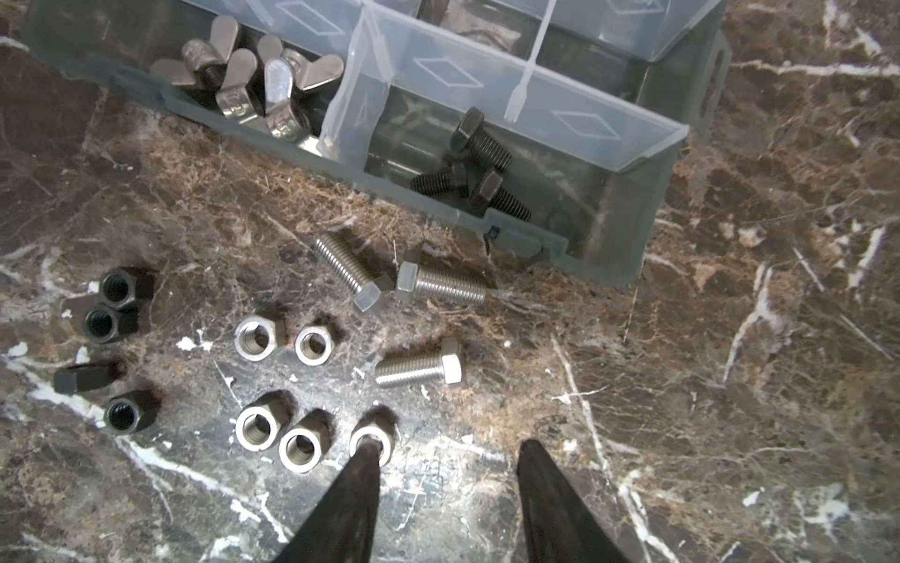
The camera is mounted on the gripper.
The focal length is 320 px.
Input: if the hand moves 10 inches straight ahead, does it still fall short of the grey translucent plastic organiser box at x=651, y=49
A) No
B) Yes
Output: A) No
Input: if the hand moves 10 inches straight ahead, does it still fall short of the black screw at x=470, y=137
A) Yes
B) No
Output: B) No
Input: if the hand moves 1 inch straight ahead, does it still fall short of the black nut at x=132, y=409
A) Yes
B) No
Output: A) Yes
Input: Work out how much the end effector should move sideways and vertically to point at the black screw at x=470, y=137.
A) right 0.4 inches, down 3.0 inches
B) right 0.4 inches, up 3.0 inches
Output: B) right 0.4 inches, up 3.0 inches
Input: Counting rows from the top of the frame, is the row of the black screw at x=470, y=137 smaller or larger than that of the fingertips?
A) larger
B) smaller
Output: B) smaller
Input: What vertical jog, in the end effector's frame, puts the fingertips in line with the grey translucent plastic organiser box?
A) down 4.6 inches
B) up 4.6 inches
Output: B) up 4.6 inches
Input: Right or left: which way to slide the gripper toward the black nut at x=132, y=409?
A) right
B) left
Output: B) left
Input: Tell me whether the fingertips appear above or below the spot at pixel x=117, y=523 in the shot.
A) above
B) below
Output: A) above
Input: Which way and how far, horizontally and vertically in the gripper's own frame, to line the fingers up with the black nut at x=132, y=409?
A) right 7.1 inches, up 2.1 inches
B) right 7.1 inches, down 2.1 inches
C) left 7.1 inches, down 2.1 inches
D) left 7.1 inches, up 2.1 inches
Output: C) left 7.1 inches, down 2.1 inches
